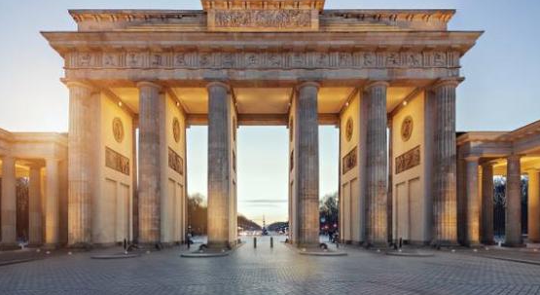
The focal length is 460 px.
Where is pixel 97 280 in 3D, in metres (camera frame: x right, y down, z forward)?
(-5.16, 3.98, 13.88)

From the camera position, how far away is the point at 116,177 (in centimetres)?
3301

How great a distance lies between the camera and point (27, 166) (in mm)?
39430

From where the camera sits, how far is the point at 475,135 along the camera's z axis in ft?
108

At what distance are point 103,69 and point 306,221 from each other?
16002 mm

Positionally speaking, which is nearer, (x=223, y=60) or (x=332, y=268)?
(x=332, y=268)

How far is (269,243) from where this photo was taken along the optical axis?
134 ft

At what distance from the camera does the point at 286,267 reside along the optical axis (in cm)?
1774

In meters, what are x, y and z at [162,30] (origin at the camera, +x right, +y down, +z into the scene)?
(-6.94, -7.52, 28.92)

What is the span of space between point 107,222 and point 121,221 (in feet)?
10.1

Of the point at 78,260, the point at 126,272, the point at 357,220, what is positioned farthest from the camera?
the point at 357,220

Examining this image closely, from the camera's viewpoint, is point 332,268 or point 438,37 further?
point 438,37

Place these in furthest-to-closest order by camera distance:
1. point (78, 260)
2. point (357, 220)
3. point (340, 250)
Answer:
point (357, 220)
point (340, 250)
point (78, 260)

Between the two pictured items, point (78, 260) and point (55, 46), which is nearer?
point (78, 260)

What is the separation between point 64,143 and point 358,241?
2265 cm

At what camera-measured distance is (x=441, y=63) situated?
29.2m

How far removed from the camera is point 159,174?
1157 inches

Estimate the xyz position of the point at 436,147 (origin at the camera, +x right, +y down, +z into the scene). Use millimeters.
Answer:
(10712, -37, 29917)

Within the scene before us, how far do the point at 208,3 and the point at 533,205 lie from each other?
33.1 meters

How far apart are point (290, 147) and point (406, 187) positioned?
450 inches

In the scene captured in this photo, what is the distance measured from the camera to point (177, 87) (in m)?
30.7

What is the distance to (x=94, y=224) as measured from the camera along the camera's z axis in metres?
29.9

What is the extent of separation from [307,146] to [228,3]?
10.7 metres
